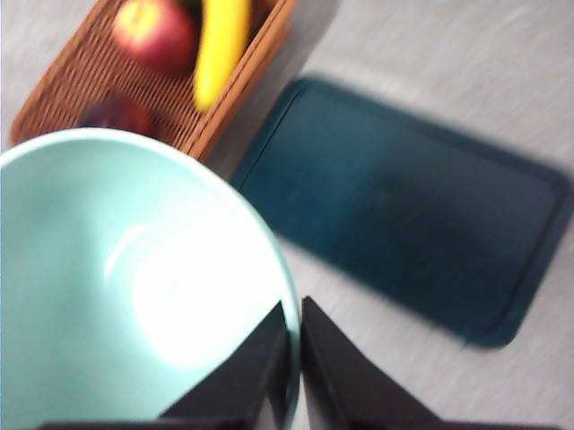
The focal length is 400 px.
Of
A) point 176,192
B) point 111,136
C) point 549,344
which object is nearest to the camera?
point 111,136

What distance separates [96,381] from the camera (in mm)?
154

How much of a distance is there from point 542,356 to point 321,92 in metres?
0.286

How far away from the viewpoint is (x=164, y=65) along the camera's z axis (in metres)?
0.390

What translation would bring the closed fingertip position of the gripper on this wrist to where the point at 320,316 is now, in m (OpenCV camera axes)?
(0.006, -0.003, -0.017)

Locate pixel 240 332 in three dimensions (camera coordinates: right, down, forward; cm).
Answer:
(-2.1, 4.7, 15.8)

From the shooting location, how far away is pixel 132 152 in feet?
0.410

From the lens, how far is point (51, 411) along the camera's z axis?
0.454ft

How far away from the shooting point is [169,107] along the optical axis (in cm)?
41.7

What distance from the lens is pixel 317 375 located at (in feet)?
0.295

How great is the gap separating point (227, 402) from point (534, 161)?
340 mm

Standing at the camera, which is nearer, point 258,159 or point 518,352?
point 518,352

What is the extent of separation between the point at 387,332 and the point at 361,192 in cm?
12.0

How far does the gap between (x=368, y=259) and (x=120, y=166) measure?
0.242 m

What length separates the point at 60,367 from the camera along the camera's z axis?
149mm

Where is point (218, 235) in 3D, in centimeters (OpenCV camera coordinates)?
(-2.9, 0.8, 15.6)

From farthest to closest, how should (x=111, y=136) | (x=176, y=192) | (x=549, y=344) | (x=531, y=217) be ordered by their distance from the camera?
(x=531, y=217) → (x=549, y=344) → (x=176, y=192) → (x=111, y=136)

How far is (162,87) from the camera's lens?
42.6cm

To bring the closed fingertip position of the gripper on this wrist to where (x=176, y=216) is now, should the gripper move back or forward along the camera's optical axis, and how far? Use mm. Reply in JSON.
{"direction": "forward", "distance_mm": 34}

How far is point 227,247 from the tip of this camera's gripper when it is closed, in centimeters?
4.6

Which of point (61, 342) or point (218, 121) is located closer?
point (61, 342)

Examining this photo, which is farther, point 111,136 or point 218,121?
point 218,121

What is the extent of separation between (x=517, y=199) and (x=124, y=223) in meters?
0.298

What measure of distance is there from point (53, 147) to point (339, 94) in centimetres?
30.2

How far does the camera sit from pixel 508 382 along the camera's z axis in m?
0.298

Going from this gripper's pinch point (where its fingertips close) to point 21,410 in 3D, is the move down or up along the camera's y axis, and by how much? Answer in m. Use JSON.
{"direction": "down", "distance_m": 0.035}

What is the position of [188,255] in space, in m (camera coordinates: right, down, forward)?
(-0.043, 0.017, 0.163)
